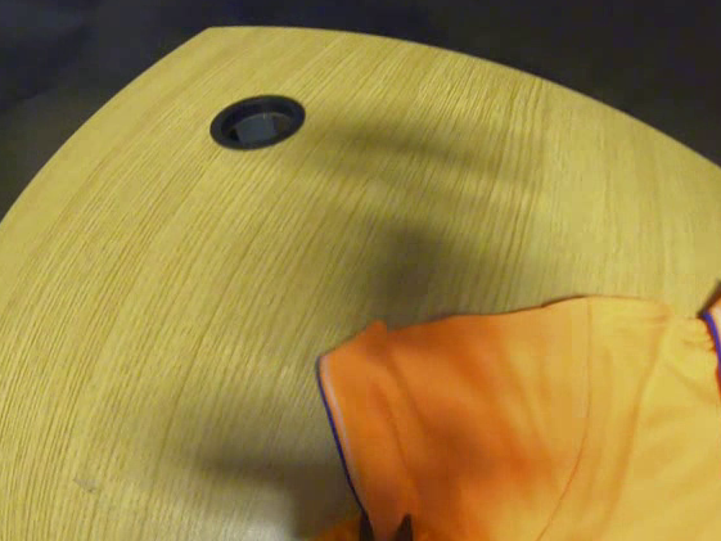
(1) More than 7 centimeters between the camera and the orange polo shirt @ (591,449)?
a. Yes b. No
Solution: a.
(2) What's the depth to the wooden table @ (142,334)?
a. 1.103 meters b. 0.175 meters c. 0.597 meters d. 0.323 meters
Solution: b.
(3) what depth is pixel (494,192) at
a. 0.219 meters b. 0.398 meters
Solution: a.
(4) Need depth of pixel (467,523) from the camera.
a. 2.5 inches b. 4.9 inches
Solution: b.
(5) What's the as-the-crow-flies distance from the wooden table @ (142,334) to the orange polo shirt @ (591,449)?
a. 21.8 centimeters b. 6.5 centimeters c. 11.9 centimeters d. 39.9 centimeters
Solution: a.
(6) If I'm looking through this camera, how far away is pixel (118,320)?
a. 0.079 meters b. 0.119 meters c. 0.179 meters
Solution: c.
